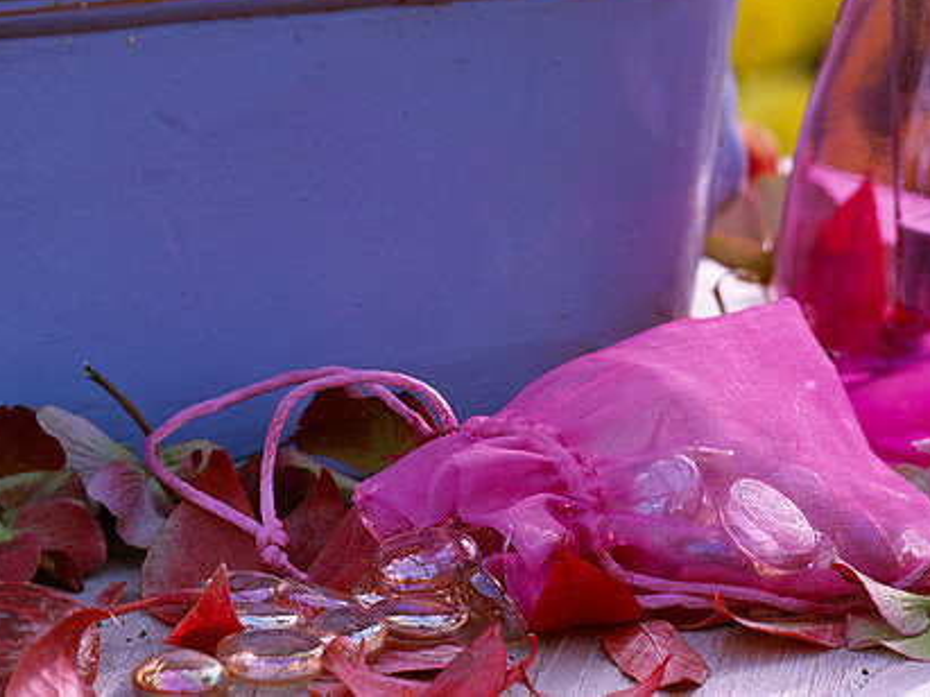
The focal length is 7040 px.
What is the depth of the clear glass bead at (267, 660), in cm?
134.9
